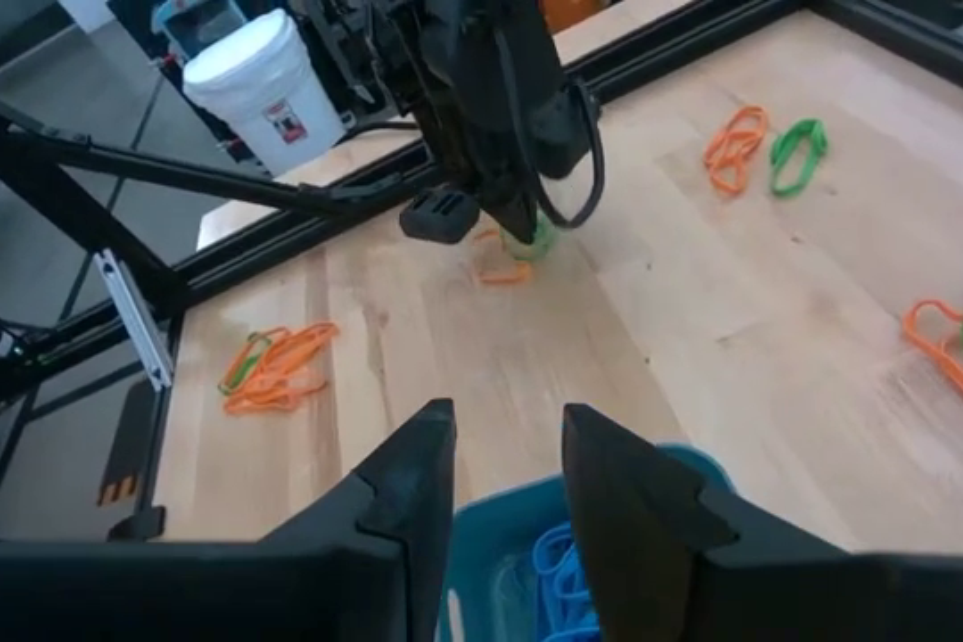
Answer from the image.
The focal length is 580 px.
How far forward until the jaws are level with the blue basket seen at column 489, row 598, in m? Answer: 0.158
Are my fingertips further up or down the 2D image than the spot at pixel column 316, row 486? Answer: up
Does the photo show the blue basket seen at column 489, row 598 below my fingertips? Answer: yes
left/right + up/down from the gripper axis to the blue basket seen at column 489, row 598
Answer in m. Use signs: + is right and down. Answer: 0.008, 0.207
